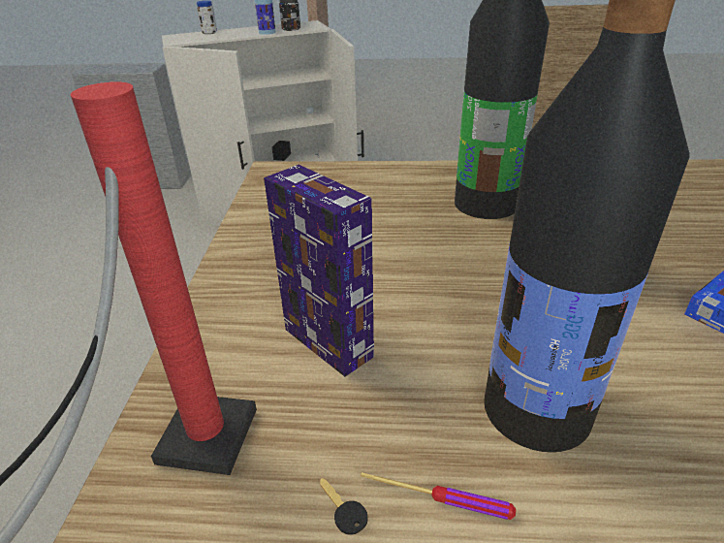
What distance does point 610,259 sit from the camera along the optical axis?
30.7cm

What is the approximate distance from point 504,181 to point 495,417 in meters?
0.35

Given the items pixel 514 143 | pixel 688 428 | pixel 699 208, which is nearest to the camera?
pixel 688 428

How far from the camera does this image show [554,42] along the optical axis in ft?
7.99

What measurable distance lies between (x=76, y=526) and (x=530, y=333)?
34.5 cm

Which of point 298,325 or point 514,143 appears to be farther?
point 514,143

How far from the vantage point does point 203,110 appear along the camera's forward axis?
2.01 metres

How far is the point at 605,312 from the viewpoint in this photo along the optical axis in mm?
331

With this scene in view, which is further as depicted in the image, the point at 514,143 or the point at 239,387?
the point at 514,143

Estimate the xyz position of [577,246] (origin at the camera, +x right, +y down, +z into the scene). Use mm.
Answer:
(124, -14, 308)

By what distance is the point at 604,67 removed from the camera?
277 mm

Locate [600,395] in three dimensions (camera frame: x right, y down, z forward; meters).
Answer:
(0.174, 0.090, 0.387)

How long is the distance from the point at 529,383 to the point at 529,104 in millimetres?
383

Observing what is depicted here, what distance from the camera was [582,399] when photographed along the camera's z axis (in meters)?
0.38

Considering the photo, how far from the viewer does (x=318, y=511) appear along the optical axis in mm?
375

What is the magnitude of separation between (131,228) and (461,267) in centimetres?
40.6

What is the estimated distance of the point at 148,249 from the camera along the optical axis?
308mm

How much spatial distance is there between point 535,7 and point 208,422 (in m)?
0.53

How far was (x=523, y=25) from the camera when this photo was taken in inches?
22.62

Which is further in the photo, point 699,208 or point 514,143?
point 699,208

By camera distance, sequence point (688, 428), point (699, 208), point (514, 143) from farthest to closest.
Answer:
point (699, 208), point (514, 143), point (688, 428)

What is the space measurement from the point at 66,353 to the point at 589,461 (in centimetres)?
171.0

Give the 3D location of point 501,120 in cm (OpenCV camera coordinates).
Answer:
(16.5, -17.9, 63.2)
